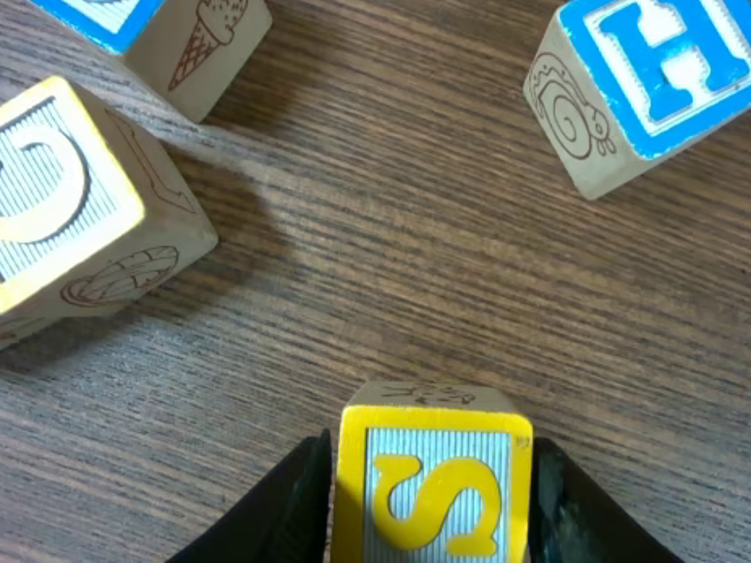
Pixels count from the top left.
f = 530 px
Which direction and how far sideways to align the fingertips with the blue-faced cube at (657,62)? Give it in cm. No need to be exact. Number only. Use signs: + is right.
4
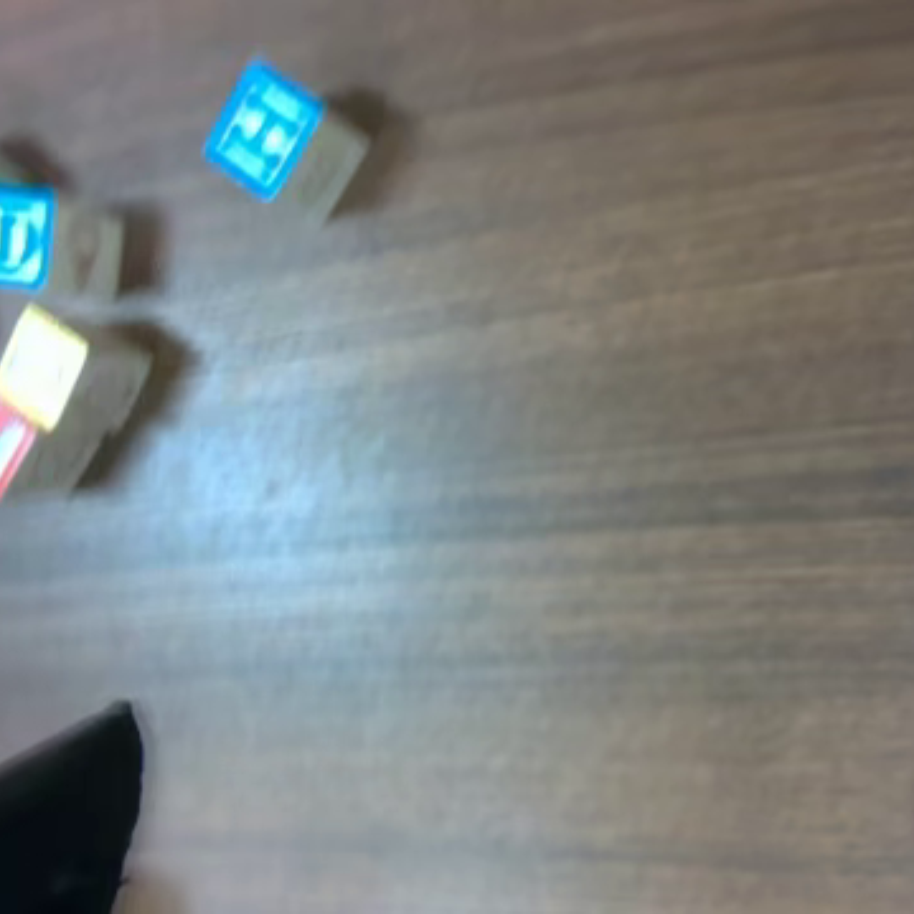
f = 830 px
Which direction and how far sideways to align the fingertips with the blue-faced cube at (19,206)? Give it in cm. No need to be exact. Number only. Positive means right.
-17
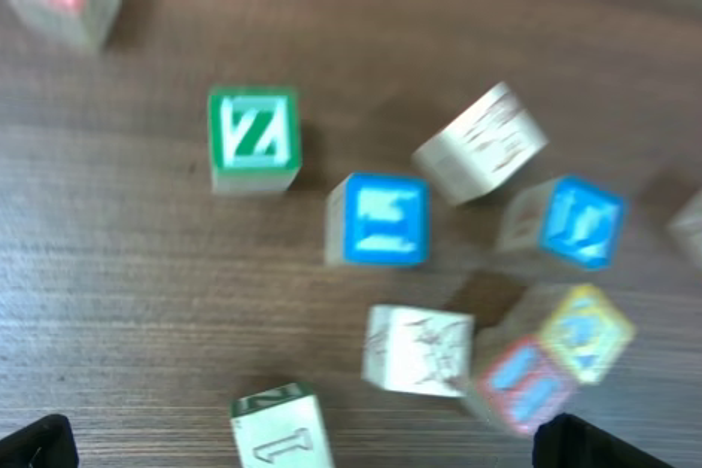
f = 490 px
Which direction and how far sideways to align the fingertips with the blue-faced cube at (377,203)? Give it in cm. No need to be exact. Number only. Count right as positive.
2
